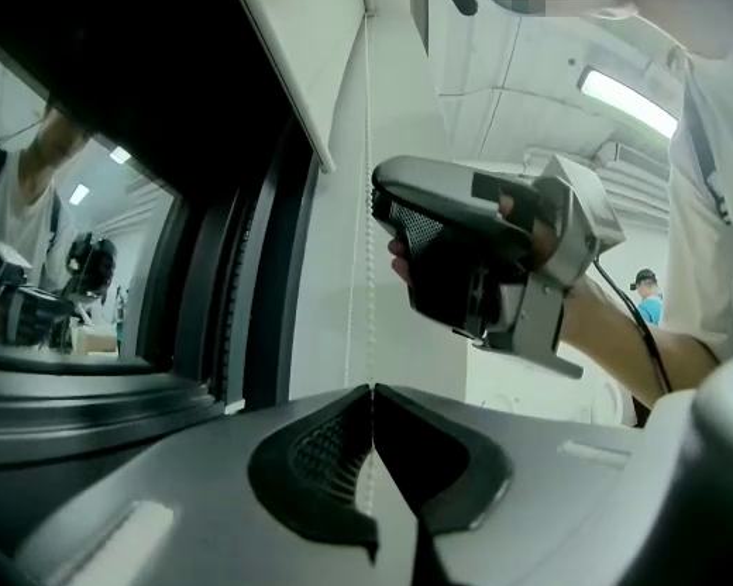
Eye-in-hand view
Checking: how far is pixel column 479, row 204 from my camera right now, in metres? About 0.110 m
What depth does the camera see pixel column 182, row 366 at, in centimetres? About 20.1 cm
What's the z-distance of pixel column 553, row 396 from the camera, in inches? About 58.4 in
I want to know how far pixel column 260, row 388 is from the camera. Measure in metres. About 0.230 m
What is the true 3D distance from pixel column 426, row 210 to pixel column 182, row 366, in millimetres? About 302 mm
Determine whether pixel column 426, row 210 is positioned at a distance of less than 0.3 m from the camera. Yep
